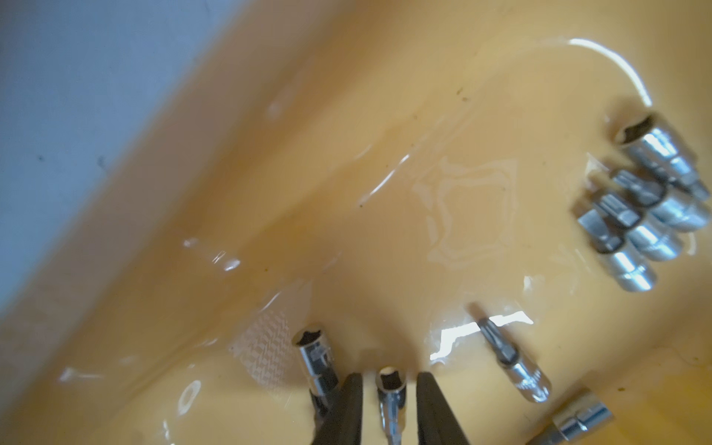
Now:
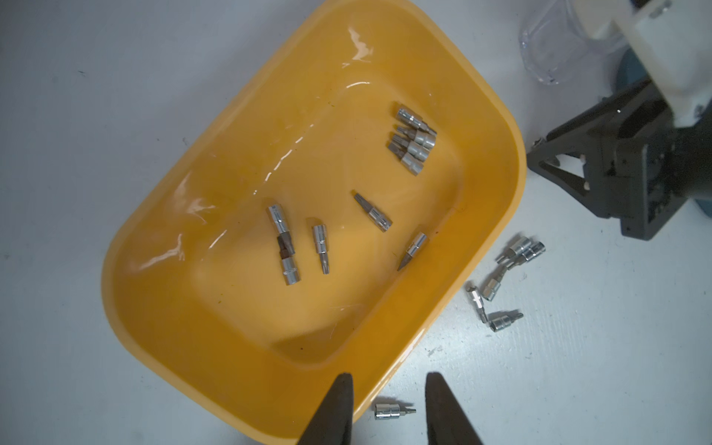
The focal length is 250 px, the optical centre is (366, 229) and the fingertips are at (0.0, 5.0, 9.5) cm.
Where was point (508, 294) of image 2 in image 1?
out of view
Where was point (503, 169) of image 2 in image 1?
out of view
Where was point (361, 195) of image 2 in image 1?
[495, 328]
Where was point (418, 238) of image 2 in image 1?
[589, 408]
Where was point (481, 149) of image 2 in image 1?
out of view
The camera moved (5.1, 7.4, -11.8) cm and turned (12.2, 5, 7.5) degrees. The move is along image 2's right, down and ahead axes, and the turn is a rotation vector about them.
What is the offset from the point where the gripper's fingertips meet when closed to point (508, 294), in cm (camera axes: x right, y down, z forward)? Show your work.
In image 1: out of view, so can't triangulate
Depth by eye: about 24.0 cm
Right of the camera: about 13.6 cm
Down from the camera: about 5.8 cm
From the fingertips = (right, down, depth) - fingertips = (13.6, 5.8, 24.0) - (0.0, 5.0, 9.5) = (13.6, 0.8, 14.5) cm
Would the fingertips close on that exact spot? no
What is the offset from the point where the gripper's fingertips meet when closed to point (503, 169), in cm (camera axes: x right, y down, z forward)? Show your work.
In image 1: out of view, so can't triangulate
Depth by eye: about 18.0 cm
Right of the camera: about 9.9 cm
Down from the camera: about -4.1 cm
From the fingertips = (right, down, depth) - fingertips = (9.9, -4.1, 18.0) - (0.0, 5.0, 9.5) = (9.9, -9.1, 8.5) cm
Would the fingertips close on that exact spot? no
